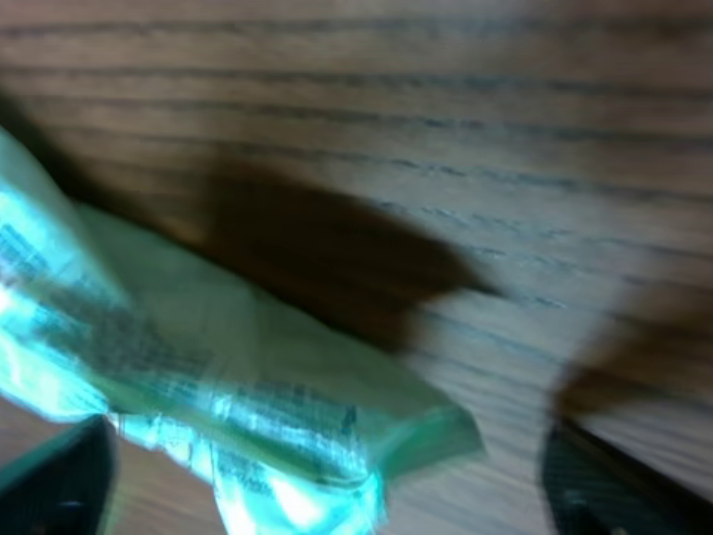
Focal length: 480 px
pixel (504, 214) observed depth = 7.8 cm
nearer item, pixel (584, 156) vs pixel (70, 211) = pixel (584, 156)
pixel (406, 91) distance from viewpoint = 7.1 cm
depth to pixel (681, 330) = 8.0 cm
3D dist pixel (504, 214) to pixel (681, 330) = 3.4 cm
